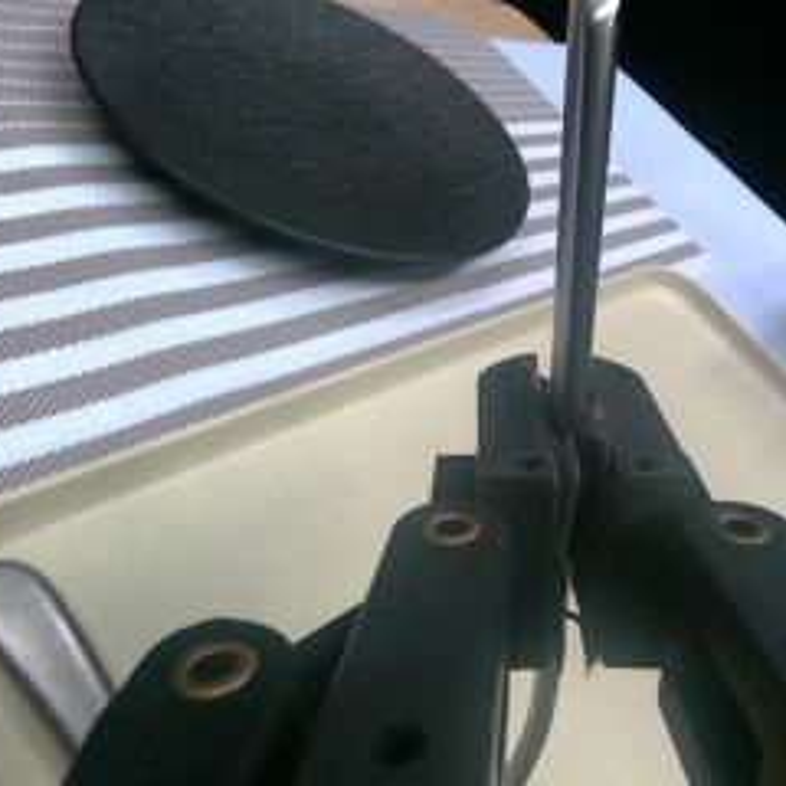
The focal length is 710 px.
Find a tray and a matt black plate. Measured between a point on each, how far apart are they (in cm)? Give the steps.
Tray: pixel (230, 522), depth ~ 20.3 cm
Matt black plate: pixel (270, 96), depth ~ 33.5 cm
Difference in the image plane ~ 18.0 cm
Depth difference = 33.5 - 20.3 = 13.2 cm
Distance = sqrt(difference in the image plane**2 + depth difference**2) = sqrt(18.0**2 + 13.2**2) = 22.3 cm
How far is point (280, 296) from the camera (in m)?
0.271
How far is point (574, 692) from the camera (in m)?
0.221
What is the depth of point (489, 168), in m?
0.370
